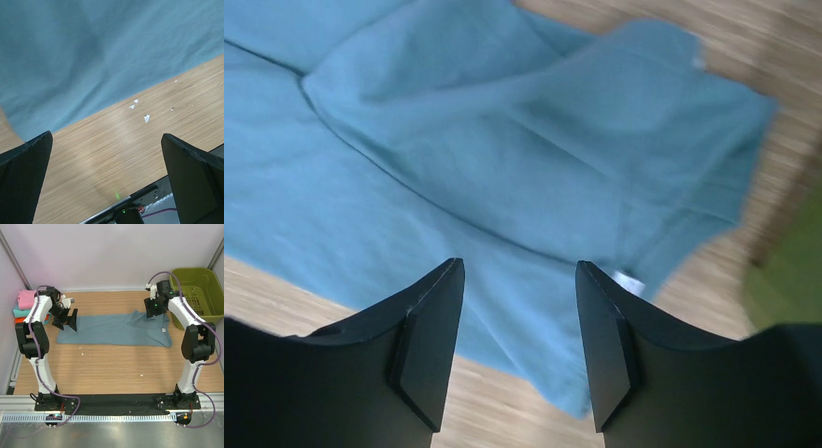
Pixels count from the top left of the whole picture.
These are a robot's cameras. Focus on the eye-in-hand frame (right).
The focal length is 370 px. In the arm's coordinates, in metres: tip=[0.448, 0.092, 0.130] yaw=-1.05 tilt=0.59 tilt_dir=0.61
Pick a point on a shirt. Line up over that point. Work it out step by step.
Shirt: pixel (504, 140)
Spot straight below the gripper: (529, 206)
Gap right in the image ≈ -0.017 m
Gap up in the image ≈ 0.044 m
Image right, in the arm's axes = (cos(yaw), sin(yaw)) = (cos(-1.05), sin(-1.05)) = (0.498, -0.867)
Image up, in the arm's axes = (-sin(yaw), cos(yaw)) = (0.867, 0.498)
Move = gap right × image right + gap up × image up = -0.017 × (0.498, -0.867) + 0.044 × (0.867, 0.498) = (0.030, 0.037) m
Goal = tip + move = (0.448, 0.092) + (0.030, 0.037) = (0.478, 0.129) m
Distance to move = √(0.030² + 0.037²) = 0.048 m
Lined up already (within 0.02 m)? 0.048 ≥ 0.02, so no
